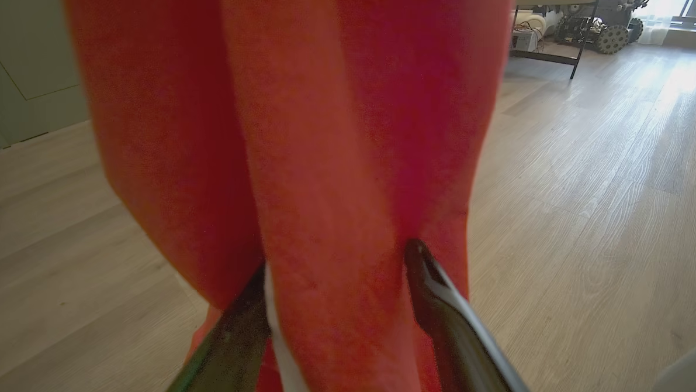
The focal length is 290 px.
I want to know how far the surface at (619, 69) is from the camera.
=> approximately 1875 millimeters
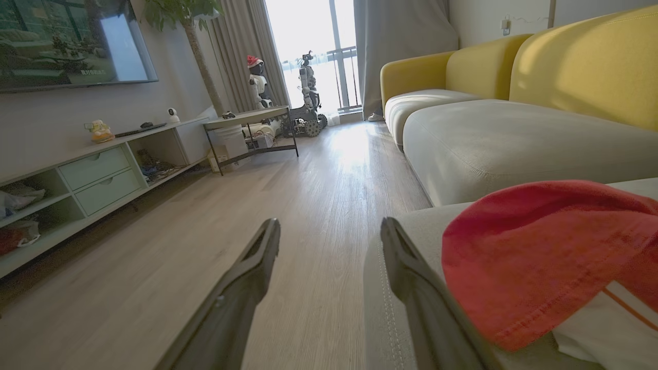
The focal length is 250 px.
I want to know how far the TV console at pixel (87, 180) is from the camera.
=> approximately 1374 millimeters
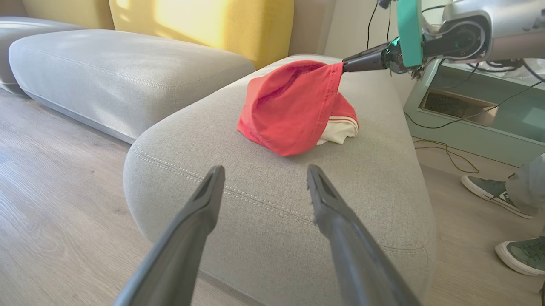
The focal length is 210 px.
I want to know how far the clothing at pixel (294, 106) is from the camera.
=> approximately 303 millimeters
